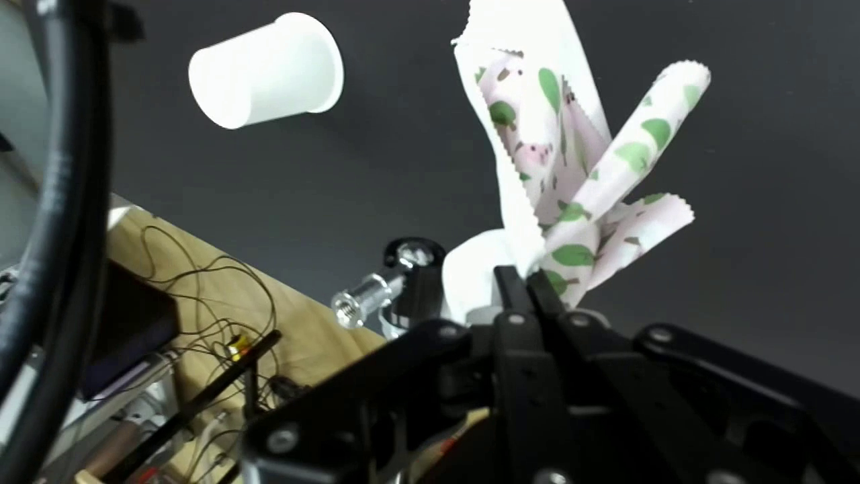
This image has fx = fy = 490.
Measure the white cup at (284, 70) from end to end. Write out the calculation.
Physical span ≈ 13.2 cm
Opposite edges: (200, 106), (337, 48)
Span in pixels = √((337 − 200)² + (106 − 48)²) = 149 px
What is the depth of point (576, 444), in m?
0.077
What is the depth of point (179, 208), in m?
0.675
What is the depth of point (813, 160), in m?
0.334
